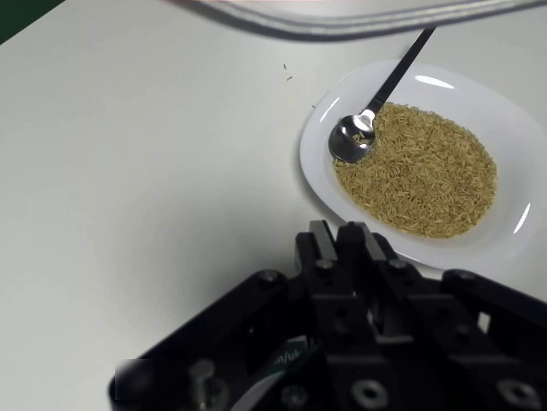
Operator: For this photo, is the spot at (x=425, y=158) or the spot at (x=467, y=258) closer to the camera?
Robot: the spot at (x=467, y=258)
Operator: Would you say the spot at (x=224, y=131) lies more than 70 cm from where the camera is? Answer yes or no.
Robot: no
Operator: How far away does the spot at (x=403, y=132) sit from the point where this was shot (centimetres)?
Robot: around 39.3 cm
